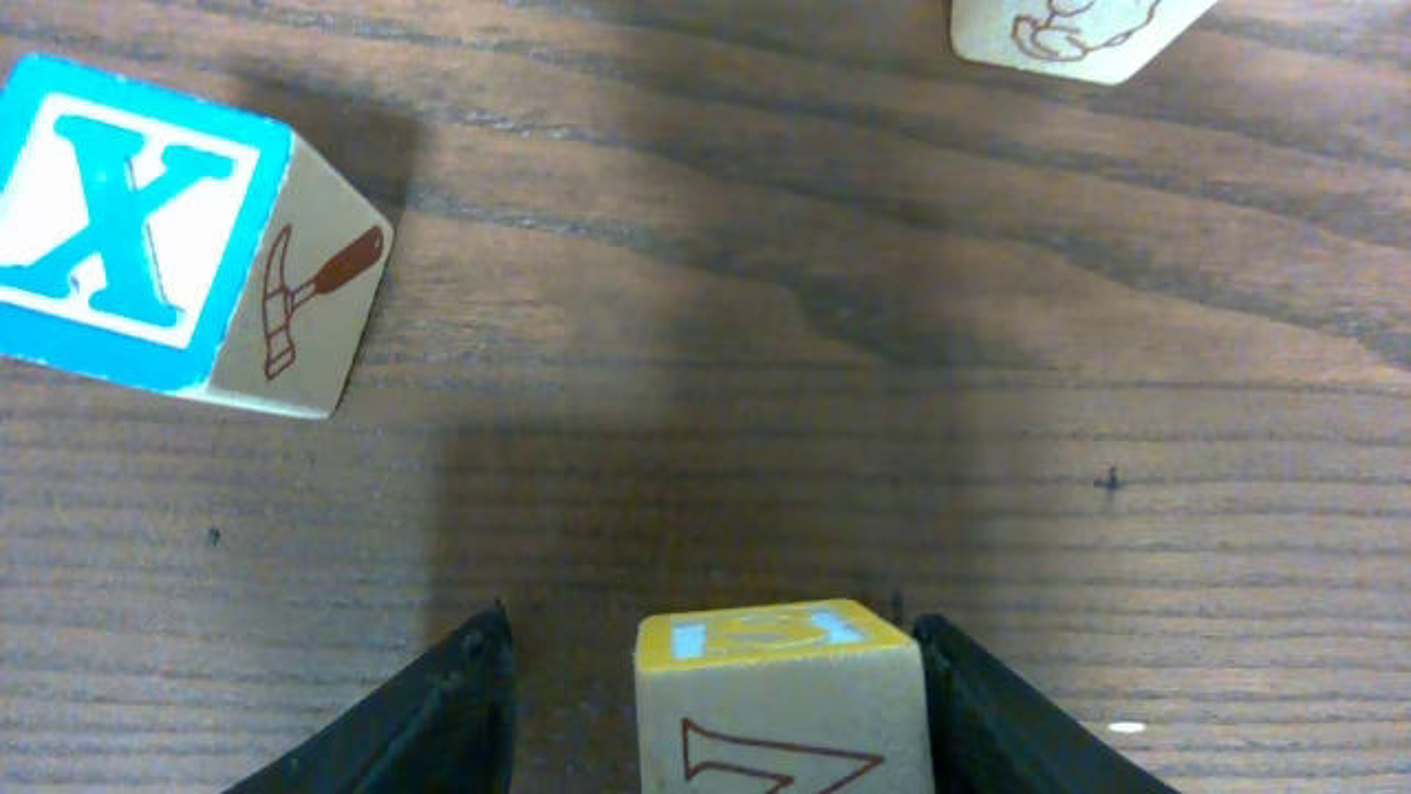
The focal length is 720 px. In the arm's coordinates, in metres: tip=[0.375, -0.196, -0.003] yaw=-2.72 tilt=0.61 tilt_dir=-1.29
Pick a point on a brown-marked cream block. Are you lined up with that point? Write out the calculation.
Brown-marked cream block: at (1085, 40)
Spot straight below the gripper: (704, 651)
Gap right in the image ≈ 0.055 m
Gap up in the image ≈ 0.088 m
Image right, in the arm's axes = (cos(yaw), sin(yaw)) = (cos(-2.72), sin(-2.72)) = (-0.912, -0.409)
Image up, in the arm's axes = (-sin(yaw), cos(yaw)) = (0.409, -0.912)
Move = gap right × image right + gap up × image up = 0.055 × (-0.912, -0.409) + 0.088 × (0.409, -0.912) = (-0.014, -0.103) m
Goal = tip + move = (0.375, -0.196) + (-0.014, -0.103) = (0.361, -0.299) m
Length of the move = √((-0.014)² + (-0.103)²) = 0.104 m
Lined up (within 0.02 m)? 0.104 ≥ 0.02, so no
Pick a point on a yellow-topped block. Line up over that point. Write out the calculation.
Yellow-topped block: at (781, 687)
Spot straight below the gripper: (704, 651)
Gap right in the image ≈ 0.005 m
Gap up in the image ≈ 0.001 m
Image right, in the arm's axes = (cos(yaw), sin(yaw)) = (cos(-2.72), sin(-2.72)) = (-0.912, -0.409)
Image up, in the arm's axes = (-sin(yaw), cos(yaw)) = (0.409, -0.912)
Move = gap right × image right + gap up × image up = 0.005 × (-0.912, -0.409) + 0.001 × (0.409, -0.912) = (-0.004, -0.003) m
Goal = tip + move = (0.375, -0.196) + (-0.004, -0.003) = (0.371, -0.199) m
Length of the move = √((-0.004)² + (-0.003)²) = 0.005 m
Lined up before the move (within 0.02 m)? 0.005 < 0.02, so yes
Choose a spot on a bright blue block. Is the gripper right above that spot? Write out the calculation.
Bright blue block: at (168, 162)
Spot straight below the gripper: (704, 651)
Gap right in the image ≈ -0.059 m
Gap up in the image ≈ 0.054 m
Image right, in the arm's axes = (cos(yaw), sin(yaw)) = (cos(-2.72), sin(-2.72)) = (-0.912, -0.409)
Image up, in the arm's axes = (-sin(yaw), cos(yaw)) = (0.409, -0.912)
Move = gap right × image right + gap up × image up = -0.059 × (-0.912, -0.409) + 0.054 × (0.409, -0.912) = (0.076, -0.025) m
Goal = tip + move = (0.375, -0.196) + (0.076, -0.025) = (0.451, -0.221) m
Length of the move = √(0.076² + (-0.025)²) = 0.080 m
Lined up (within 0.02 m)? 0.080 ≥ 0.02, so no
